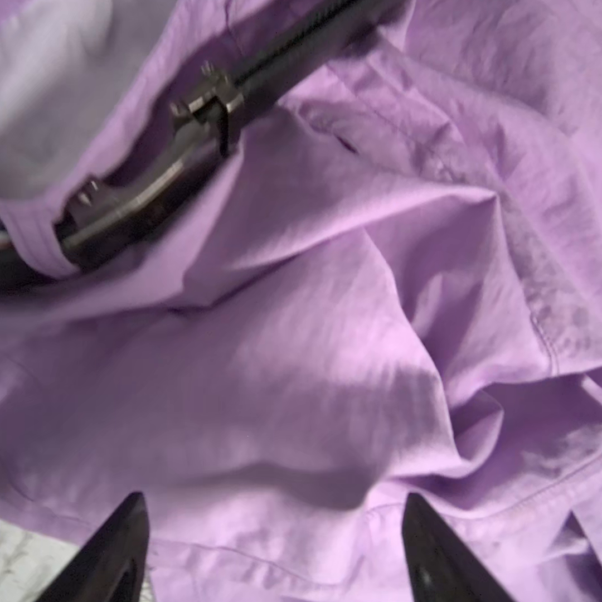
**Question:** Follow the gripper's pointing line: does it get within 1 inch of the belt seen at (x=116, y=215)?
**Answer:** No

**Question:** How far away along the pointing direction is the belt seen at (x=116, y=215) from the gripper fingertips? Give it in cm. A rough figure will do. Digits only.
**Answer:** 6

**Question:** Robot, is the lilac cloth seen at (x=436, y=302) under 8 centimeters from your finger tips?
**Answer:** No

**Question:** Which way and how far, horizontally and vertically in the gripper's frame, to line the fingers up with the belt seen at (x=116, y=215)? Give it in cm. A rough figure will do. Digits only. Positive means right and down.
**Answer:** (-5, -5)

